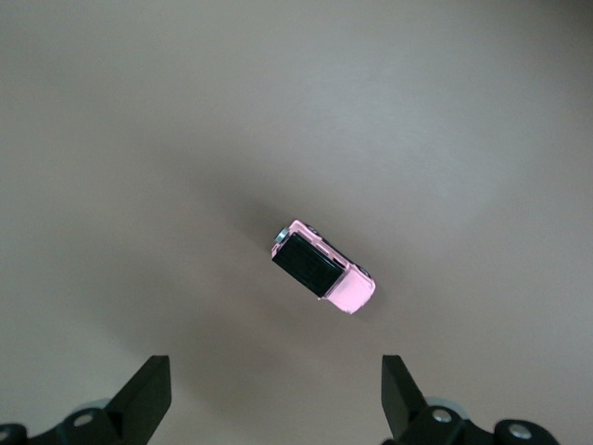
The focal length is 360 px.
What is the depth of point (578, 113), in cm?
37.7
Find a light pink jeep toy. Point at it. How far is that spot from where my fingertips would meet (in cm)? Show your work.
Where the fingertips would meet: at (276, 362), depth ≈ 16.4 cm
Light pink jeep toy: at (301, 252), depth ≈ 38.5 cm
Ahead = object depth - fingertip depth = 38.5 - 16.4 = 22.1 cm
Right of the fingertips ≈ 1.3 cm
Down from the fingertips ≈ -3.4 cm
Distance = √(ahead² + right² + down²) = √(22.1² + 1.3² + (-3.4)²) = 22.4 cm
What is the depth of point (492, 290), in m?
0.420
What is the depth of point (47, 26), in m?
0.413
